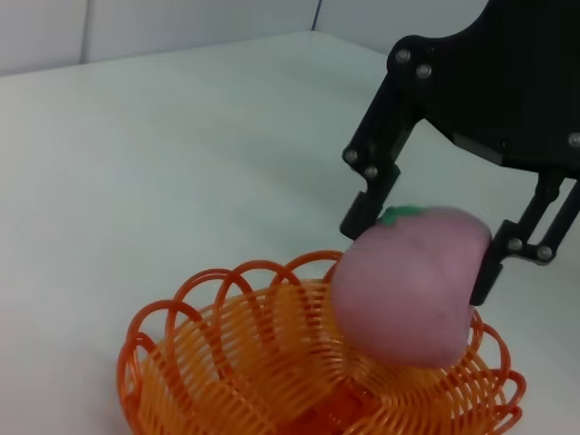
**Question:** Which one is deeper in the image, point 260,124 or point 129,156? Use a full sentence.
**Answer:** From the camera's viewpoint, the farther of point 129,156 and point 260,124 is point 260,124.

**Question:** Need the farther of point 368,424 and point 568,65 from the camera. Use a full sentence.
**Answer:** Seen from the camera, of point 368,424 and point 568,65 the further one is point 368,424.

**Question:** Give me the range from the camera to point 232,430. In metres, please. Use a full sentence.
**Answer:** The depth of point 232,430 is 0.255 metres.

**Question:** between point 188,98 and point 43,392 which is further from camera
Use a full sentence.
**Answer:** Of point 188,98 and point 43,392, the camera is farther from point 188,98.

